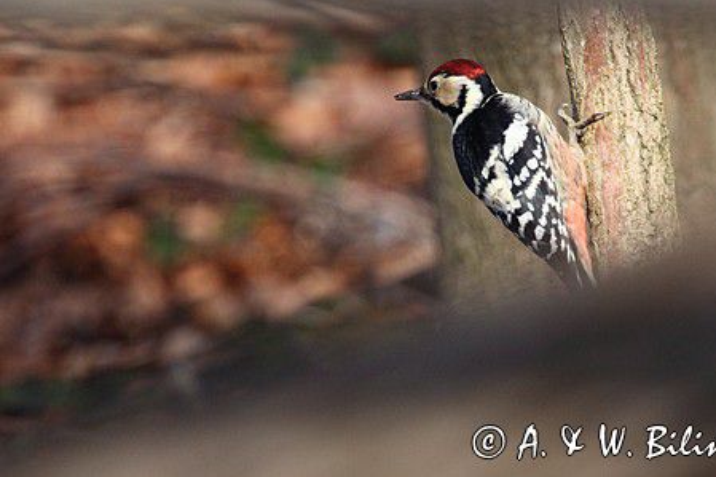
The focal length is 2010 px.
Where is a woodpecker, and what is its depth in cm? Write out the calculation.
Position in the image: (517, 163)
Edges: (445, 63), (594, 284)
Apparent size = √((594 - 445)² + (284 - 63)²) = 267 px
Actual size ≈ 22.0 cm
Distance from the camera = focal length × actual size / apparent size = 2010 × 22.0 / 267 = 165.6 cm
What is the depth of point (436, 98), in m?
1.723
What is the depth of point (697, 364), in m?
1.274
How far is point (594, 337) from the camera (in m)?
1.298
